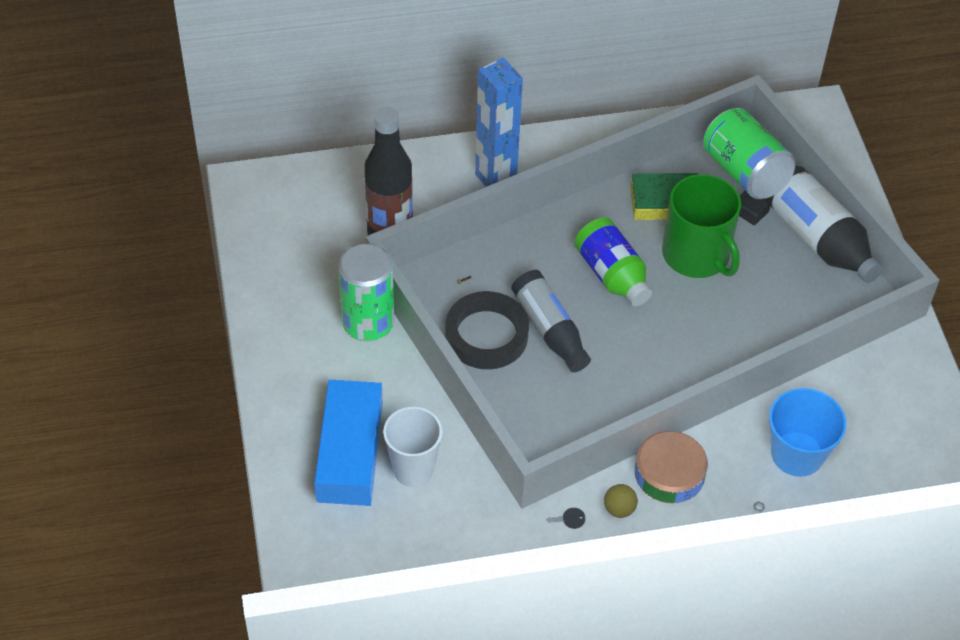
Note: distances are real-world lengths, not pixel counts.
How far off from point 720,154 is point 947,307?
3.241 feet

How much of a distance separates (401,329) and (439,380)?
0.095m

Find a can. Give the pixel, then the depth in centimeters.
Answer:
[366, 292], 218.1 centimeters

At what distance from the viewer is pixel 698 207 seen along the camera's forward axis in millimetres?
2356

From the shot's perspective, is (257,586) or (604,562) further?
(257,586)

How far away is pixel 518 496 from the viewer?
212.2 centimetres

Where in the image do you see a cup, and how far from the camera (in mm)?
(413,444), 2156 mm

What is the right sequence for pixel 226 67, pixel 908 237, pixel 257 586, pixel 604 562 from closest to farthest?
1. pixel 604 562
2. pixel 226 67
3. pixel 257 586
4. pixel 908 237

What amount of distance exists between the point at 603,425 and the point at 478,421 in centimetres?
16.1

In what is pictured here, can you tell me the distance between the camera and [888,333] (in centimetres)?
229.4

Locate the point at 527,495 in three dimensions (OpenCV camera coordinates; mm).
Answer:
(56, 206, 2111)

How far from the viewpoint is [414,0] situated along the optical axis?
2.379 m

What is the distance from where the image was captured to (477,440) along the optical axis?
2183mm

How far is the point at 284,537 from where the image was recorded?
2101 millimetres

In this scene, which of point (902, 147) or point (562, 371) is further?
point (902, 147)

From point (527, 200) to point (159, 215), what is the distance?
1081 mm

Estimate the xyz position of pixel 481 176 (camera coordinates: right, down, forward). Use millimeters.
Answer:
(2, -193, 2420)

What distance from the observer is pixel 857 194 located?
7.651 feet

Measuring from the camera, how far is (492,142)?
2.338m
